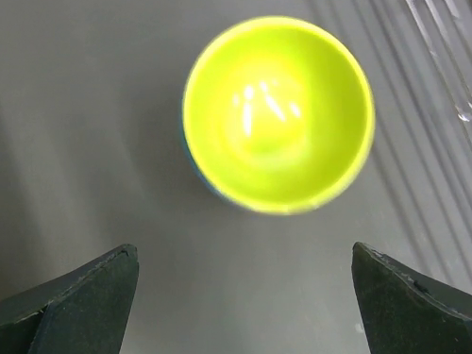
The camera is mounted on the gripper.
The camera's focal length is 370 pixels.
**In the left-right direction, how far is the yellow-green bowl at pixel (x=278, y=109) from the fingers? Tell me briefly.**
About 1 in right, I think.

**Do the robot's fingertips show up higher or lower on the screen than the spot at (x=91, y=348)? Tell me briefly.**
In the photo, the robot's fingertips appear higher than the spot at (x=91, y=348).

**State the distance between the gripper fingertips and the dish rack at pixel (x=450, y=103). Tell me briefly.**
Distance is 10 in.

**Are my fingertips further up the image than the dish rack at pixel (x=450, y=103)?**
No.

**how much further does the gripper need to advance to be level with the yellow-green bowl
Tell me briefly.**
5 in in the pointing direction.

